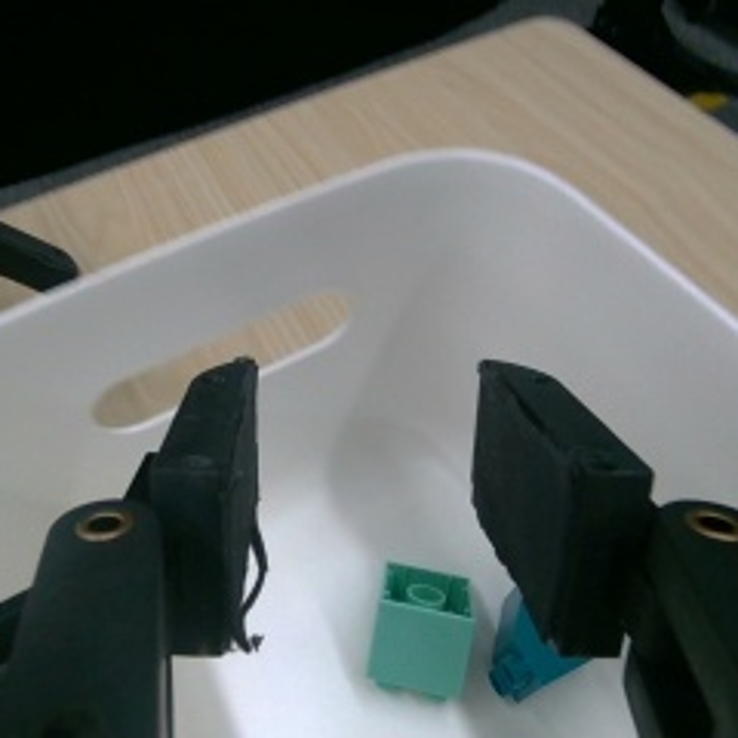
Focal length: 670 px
(1) Can I get the width of the light green block (metres)?
Solution: 0.031
(2) Depth to the white bin, please. Measure in metres.
Solution: 0.155
(3) Estimate the true distance between the white bin at (644, 290) and the light green block at (419, 628). Measure in metres.
Solution: 0.126
